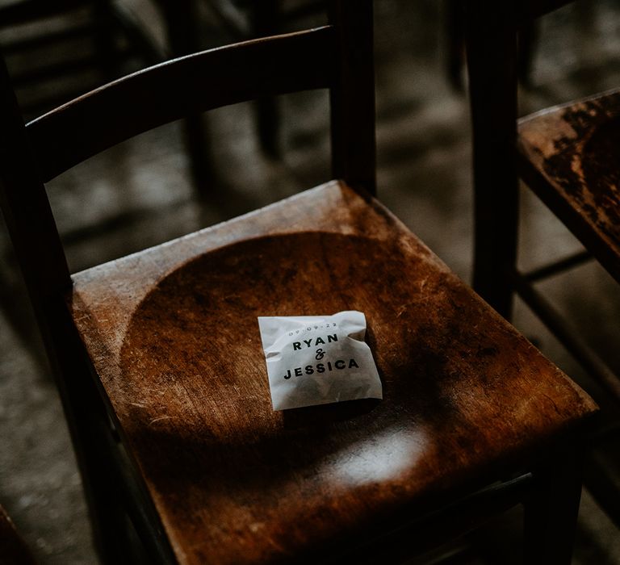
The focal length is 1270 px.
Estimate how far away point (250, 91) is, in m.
1.234
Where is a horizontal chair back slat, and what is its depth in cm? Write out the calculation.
Pixel: (178, 94)
Edge pixels: (31, 144), (333, 40)
Span in pixels = sqrt((333 - 31)**2 + (144 - 40)**2) = 319 px
Physical span ~ 30.3 cm
Depth = focal length * physical span / span in pixels = 1270 * 30.3 / 319 = 120.6 cm
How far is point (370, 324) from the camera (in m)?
1.194
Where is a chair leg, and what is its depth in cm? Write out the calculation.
Pixel: (492, 150)
Edge pixels: (490, 7), (502, 315)
Span in pixels = sqrt((502 - 490)**2 + (315 - 7)**2) = 308 px
Physical span ~ 33.7 cm
Depth = focal length * physical span / span in pixels = 1270 * 33.7 / 308 = 139.0 cm
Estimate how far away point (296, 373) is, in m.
1.129
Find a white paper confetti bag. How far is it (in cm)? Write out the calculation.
Pixel: (318, 359)
Edge pixels: (265, 351), (376, 367)
Span in pixels = sqrt((376 - 265)**2 + (367 - 351)**2) = 112 px
Physical span ~ 10.1 cm
Depth = focal length * physical span / span in pixels = 1270 * 10.1 / 112 = 114.5 cm
